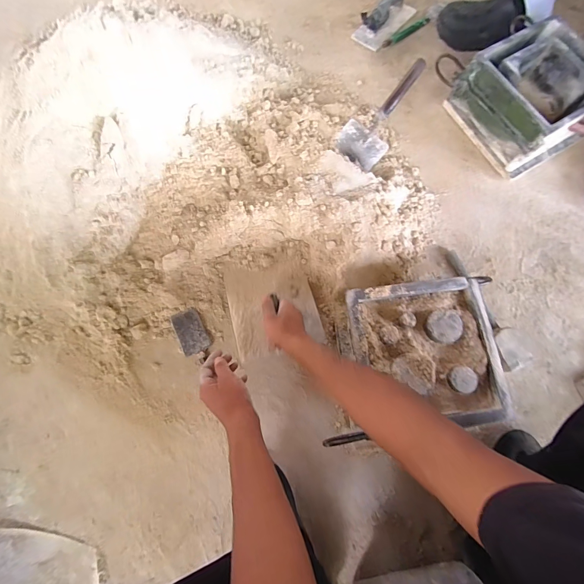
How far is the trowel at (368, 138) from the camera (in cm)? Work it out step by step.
Edges: (425, 60), (342, 155)
Physical span ≈ 27.2 cm
Apparent span = √((425 − 342)² + (155 − 60)²) = 126 px
Focal length ≈ 330 px
Depth = focal length × physical span ÷ apparent span = 330 × 27.2 ÷ 126 = 71.2 cm
